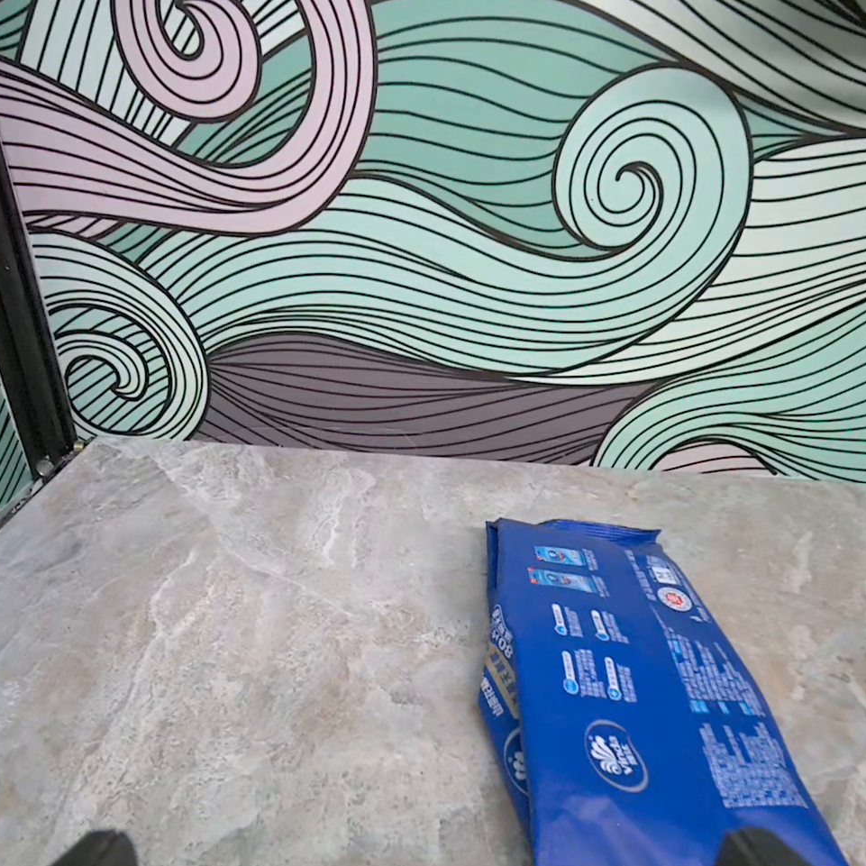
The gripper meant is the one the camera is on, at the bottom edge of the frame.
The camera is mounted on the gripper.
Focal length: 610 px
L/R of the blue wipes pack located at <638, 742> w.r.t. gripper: right
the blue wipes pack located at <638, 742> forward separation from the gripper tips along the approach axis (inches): 4.2
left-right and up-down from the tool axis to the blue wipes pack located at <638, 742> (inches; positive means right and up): (3.2, -3.5)
